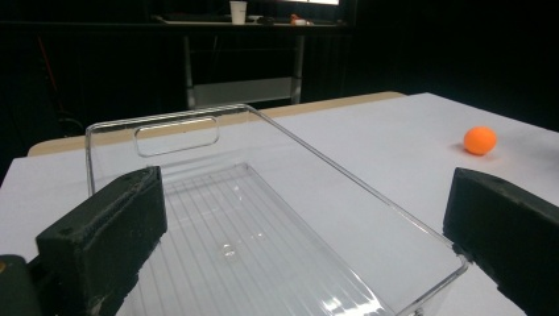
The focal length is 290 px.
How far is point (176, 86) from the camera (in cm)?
157.3
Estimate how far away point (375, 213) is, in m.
0.192
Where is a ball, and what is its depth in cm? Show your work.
Position in the image: (479, 140)
Edge pixels: (479, 125), (479, 156)
Size in pixels = 156 - 125 = 31 px
True size ≈ 4.4 cm
Distance = focal length × true size / size in pixels = 290 × 4.4 / 31 = 41.2 cm
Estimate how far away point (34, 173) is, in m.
0.322
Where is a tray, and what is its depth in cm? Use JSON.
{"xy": [264, 198], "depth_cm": 30.4}
